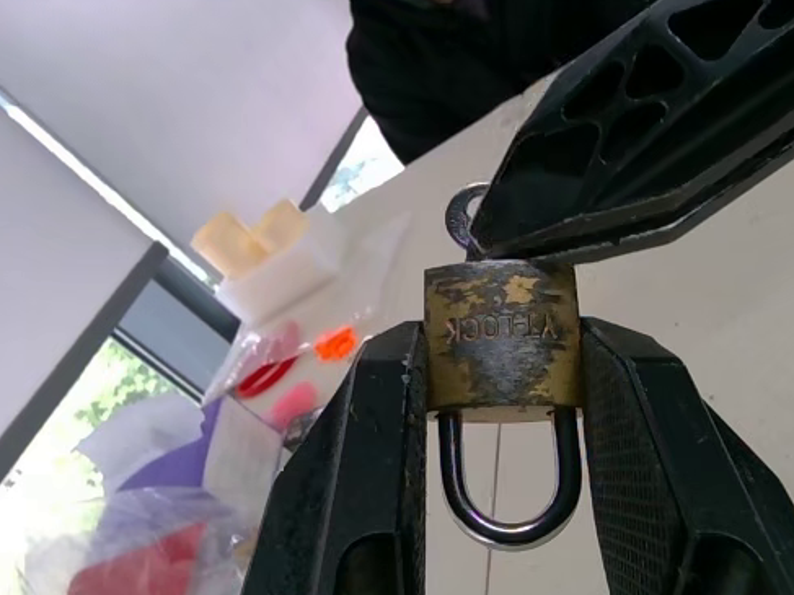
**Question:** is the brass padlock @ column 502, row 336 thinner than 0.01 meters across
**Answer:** No.

